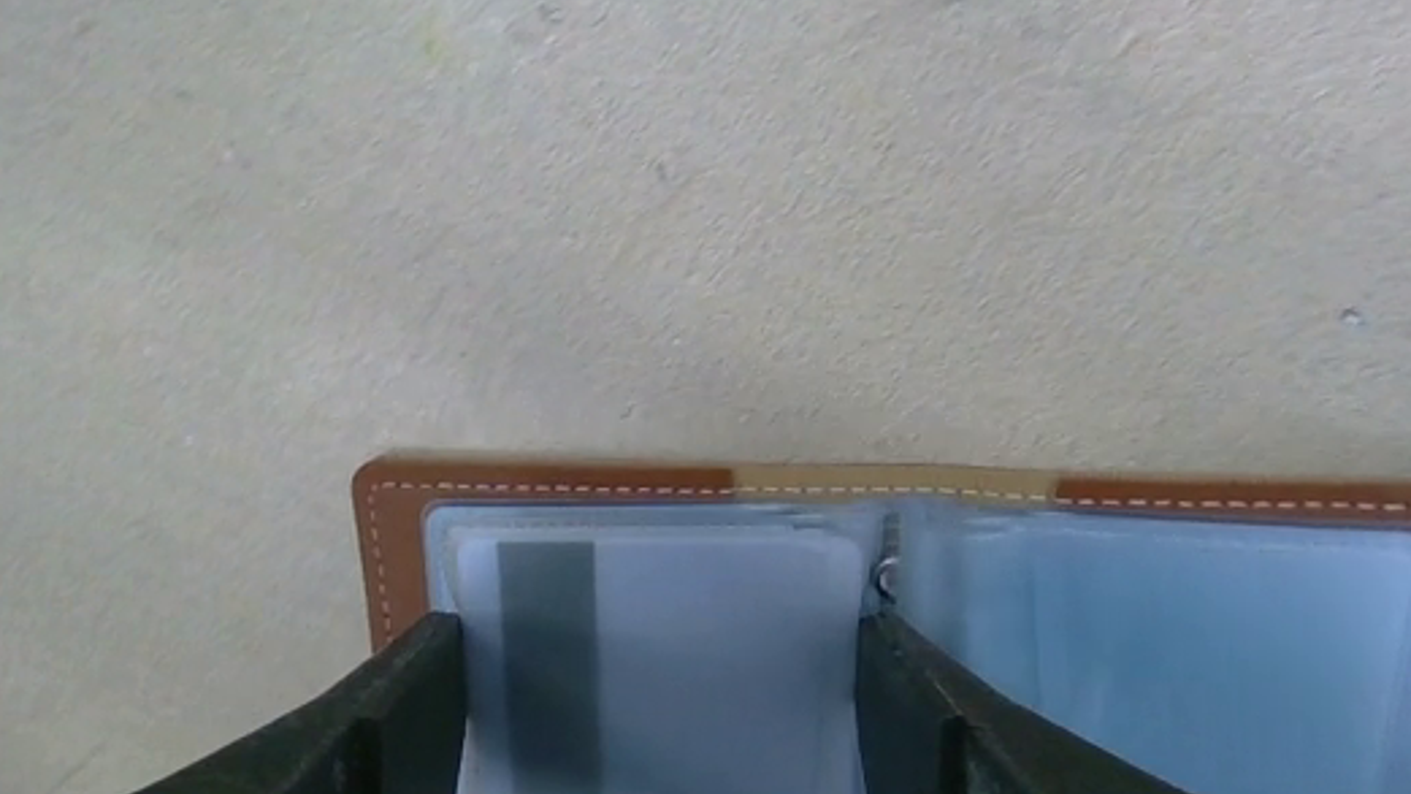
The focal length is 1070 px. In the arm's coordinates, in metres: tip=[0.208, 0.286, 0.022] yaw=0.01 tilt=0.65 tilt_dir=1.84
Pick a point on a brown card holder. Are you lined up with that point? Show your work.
Brown card holder: at (396, 489)
Going straight down, the gripper lands at: (662, 636)
Gap right in the image ≈ -0.043 m
Gap up in the image ≈ 0.018 m
Image right, in the arm's axes = (cos(yaw), sin(yaw)) = (cos(0.01), sin(0.01)) = (1.000, 0.010)
Image up, in the arm's axes = (-sin(yaw), cos(yaw)) = (-0.010, 1.000)
Move = gap right × image right + gap up × image up = -0.043 × (1.000, 0.010) + 0.018 × (-0.010, 1.000) = (-0.043, 0.018) m
Goal = tip + move = (0.208, 0.286) + (-0.043, 0.018) = (0.165, 0.304) m
Length of the move = √((-0.043)² + 0.018²) = 0.047 m
Lined up (within 0.02 m)? 0.047 ≥ 0.02, so no
